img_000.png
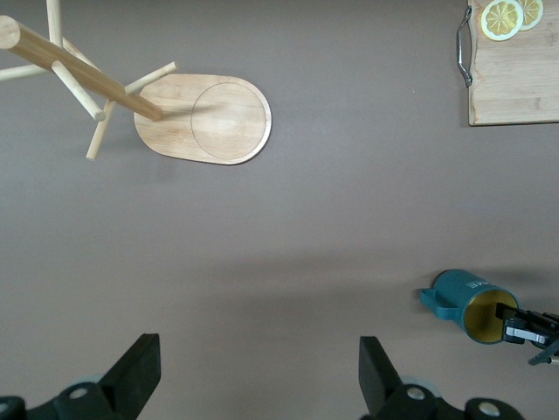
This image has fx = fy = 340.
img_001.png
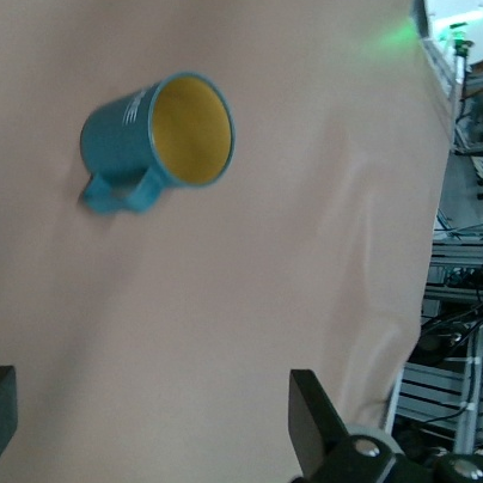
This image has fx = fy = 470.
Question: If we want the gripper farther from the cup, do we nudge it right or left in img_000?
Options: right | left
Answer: left

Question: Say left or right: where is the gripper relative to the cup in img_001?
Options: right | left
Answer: right

